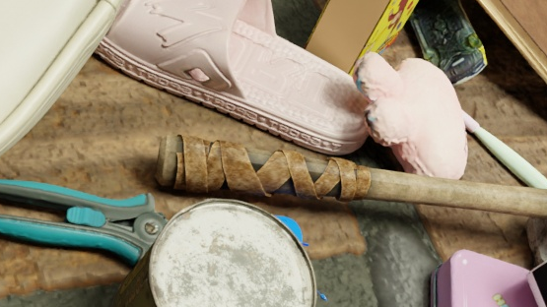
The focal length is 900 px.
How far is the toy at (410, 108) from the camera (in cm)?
65.1
